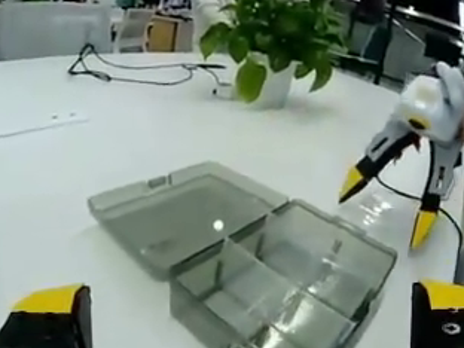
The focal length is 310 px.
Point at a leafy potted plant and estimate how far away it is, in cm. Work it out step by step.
Pixel: (281, 39)
Opposite edges: (209, 28), (332, 65)
Apparent size = sqrt((332 - 209)**2 + (65 - 28)**2) = 128 px
Physical size ~ 29.6 cm
Distance = focal length * physical size / apparent size = 310 * 29.6 / 128 = 71.7 cm
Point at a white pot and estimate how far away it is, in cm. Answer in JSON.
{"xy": [275, 91], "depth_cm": 74.1}
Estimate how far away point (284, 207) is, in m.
0.29
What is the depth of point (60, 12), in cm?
93.0
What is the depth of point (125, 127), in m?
0.49
